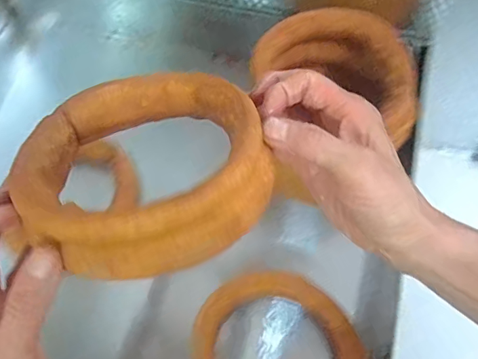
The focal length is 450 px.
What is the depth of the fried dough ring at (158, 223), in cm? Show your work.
Endpoints: (8, 176), (274, 175)
Actual span ≈ 15.7 cm
Span in the image = √((274 − 8)² + (176 − 175)²) = 266 px
Distance = focal length × actual span ÷ span in the image = 450 × 15.7 ÷ 266 = 26.6 cm
